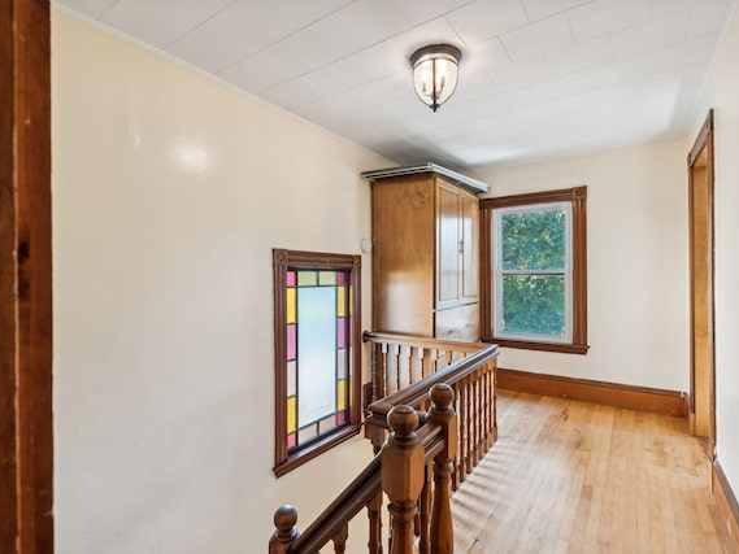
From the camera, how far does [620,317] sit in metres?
3.72

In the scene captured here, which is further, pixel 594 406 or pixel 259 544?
pixel 594 406

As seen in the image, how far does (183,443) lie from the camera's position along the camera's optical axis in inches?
85.4

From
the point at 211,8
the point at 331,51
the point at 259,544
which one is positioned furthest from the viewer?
the point at 259,544

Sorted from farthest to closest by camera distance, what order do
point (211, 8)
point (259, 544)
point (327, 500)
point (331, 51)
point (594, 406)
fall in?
1. point (594, 406)
2. point (327, 500)
3. point (259, 544)
4. point (331, 51)
5. point (211, 8)

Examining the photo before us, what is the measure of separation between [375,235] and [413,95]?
1.40 m

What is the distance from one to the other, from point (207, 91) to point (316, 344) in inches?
76.5

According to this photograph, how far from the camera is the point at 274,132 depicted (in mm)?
2739

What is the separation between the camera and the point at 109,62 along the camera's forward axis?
72.9 inches

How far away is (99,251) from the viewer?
1824mm

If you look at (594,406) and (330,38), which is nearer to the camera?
(330,38)

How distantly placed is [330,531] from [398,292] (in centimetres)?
250

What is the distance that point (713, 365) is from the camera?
219 cm

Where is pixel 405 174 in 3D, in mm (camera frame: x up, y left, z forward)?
(924, -324, 3478)

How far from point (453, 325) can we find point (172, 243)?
8.54ft

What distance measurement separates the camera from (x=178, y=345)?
7.03ft

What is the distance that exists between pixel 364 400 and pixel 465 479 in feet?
4.28

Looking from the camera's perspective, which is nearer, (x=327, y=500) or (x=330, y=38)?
(x=330, y=38)

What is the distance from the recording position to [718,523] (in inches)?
77.4

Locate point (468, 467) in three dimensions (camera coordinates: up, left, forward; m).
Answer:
(-1.21, -0.62, 2.45)

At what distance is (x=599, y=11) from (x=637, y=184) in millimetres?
2364

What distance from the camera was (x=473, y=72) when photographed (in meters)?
2.28

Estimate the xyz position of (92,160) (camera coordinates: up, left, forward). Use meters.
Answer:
(0.55, 1.31, 1.80)
